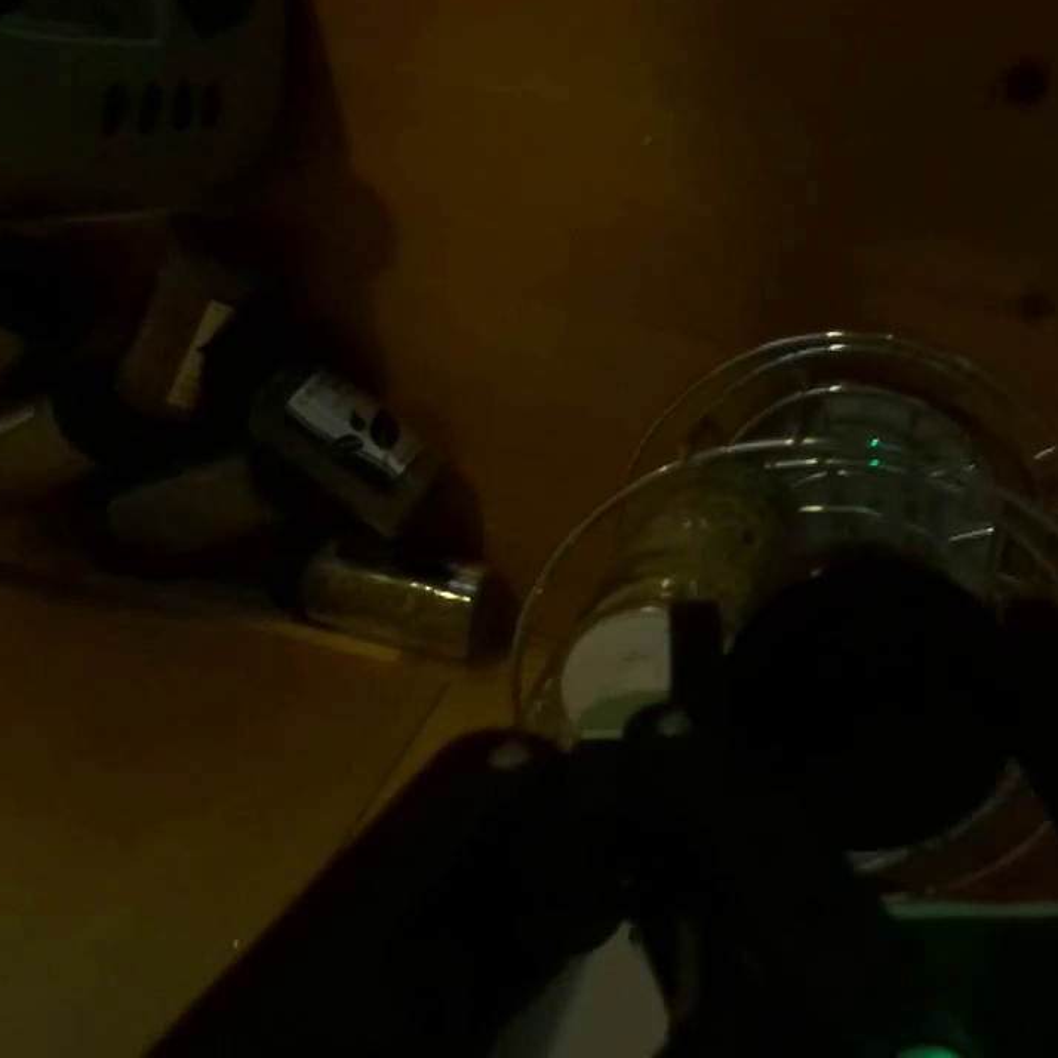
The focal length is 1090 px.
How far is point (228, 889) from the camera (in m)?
0.360
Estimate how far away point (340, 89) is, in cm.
42.0
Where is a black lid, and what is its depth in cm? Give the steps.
Position in the image: (872, 670)
Endpoints: (768, 600), (990, 792)
Size in the image = sqrt((990 - 768)^2 + (792 - 600)^2) = 294 px
Actual size ≈ 4.5 cm
Distance from the camera = focal length * actual size / size in the image = 1090 * 4.5 / 294 = 16.7 cm
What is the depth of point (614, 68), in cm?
39.8
